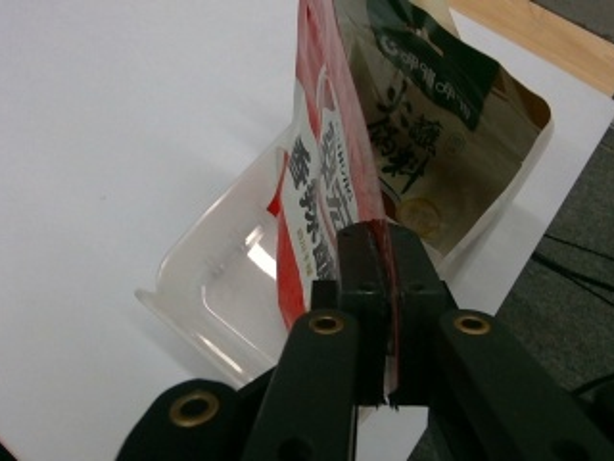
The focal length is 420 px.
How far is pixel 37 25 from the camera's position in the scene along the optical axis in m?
0.40

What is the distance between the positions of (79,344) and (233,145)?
18.0 cm

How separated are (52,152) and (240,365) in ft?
0.75

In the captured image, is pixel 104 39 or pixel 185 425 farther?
pixel 104 39

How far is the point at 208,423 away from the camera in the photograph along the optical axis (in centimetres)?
5.5

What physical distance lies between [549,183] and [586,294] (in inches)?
30.33

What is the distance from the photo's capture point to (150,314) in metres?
0.29

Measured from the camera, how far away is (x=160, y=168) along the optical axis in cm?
33.5

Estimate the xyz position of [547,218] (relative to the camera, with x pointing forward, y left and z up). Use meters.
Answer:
(0.312, -0.188, 0.010)

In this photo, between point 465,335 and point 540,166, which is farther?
point 540,166

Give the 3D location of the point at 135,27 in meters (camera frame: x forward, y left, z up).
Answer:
(0.394, 0.157, 0.187)

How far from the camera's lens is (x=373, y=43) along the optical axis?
0.709 feet

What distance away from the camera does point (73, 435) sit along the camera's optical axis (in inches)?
10.40

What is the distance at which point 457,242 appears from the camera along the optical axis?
23.9 cm

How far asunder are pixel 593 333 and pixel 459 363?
1054 mm

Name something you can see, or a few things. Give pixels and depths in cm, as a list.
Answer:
- brown pouch [440,123]: 21.3 cm

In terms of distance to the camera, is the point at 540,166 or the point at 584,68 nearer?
the point at 540,166

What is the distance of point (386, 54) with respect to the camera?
0.701ft
